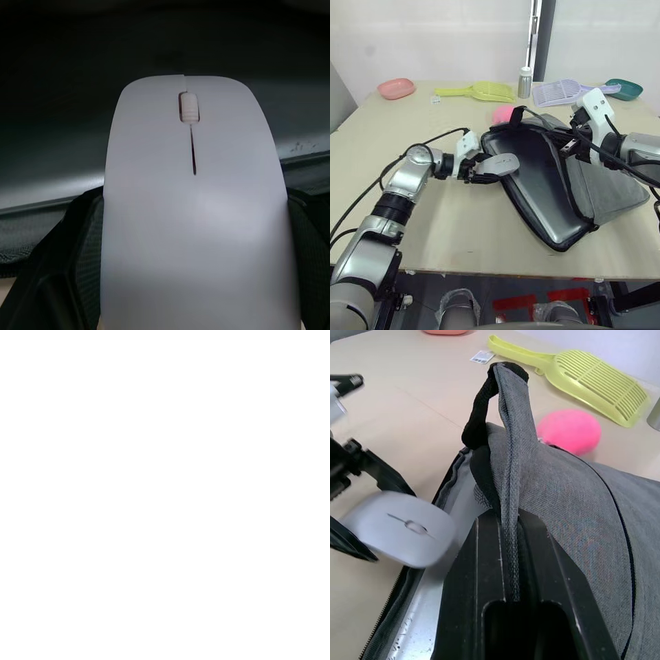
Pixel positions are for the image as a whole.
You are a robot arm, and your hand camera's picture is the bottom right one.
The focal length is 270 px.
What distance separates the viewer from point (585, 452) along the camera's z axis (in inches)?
15.30

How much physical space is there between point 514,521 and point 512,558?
11 mm

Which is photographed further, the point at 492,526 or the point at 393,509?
the point at 393,509

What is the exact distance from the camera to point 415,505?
0.705 ft

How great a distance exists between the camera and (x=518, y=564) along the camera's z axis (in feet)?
0.228

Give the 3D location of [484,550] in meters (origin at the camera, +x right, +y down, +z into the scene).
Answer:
(-0.003, 0.014, 0.066)

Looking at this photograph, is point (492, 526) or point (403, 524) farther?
point (403, 524)

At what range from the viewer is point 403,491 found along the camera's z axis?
0.230m

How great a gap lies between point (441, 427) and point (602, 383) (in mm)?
309

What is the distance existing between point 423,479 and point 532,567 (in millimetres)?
281

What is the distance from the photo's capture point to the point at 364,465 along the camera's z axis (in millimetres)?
229

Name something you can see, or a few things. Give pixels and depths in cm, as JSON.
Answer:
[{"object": "mouse", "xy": [402, 529], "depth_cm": 19.7}]

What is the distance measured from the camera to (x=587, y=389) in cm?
48.8

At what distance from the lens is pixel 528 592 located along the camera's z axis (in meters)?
0.062

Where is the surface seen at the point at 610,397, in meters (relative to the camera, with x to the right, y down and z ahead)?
(0.200, -0.169, 0.477)

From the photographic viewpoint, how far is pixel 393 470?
0.230m
